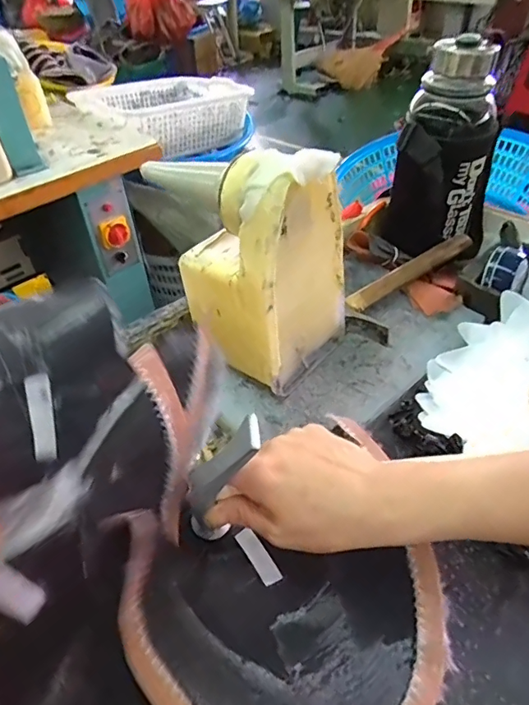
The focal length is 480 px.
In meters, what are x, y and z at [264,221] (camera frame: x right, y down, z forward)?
(0.000, -0.098, 0.361)

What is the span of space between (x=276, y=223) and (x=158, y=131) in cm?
110.6

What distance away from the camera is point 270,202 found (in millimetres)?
353

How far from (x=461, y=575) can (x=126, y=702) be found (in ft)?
0.75

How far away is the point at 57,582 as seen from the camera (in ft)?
0.85

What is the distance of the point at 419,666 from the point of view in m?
0.28

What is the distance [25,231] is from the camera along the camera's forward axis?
1.44 metres

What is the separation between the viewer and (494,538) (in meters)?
0.27

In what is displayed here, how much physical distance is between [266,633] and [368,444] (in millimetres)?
151

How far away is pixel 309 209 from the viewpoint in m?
0.40

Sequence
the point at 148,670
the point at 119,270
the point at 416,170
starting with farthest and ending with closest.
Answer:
the point at 119,270, the point at 416,170, the point at 148,670

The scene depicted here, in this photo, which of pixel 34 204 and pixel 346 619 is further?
pixel 34 204

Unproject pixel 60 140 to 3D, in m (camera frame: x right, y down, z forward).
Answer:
(-0.496, -0.514, 1.170)

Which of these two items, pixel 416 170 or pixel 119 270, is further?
pixel 119 270

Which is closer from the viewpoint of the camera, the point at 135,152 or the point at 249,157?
the point at 249,157

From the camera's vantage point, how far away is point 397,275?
21.92 inches

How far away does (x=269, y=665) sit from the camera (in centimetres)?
29.2

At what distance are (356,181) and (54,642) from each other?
1147 mm

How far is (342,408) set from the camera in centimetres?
44.9

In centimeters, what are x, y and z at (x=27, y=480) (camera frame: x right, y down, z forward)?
(-12.9, 6.9, 26.2)

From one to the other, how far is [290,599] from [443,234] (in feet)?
1.55

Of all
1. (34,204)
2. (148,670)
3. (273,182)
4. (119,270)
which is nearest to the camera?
(148,670)

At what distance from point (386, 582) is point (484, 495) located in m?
0.10
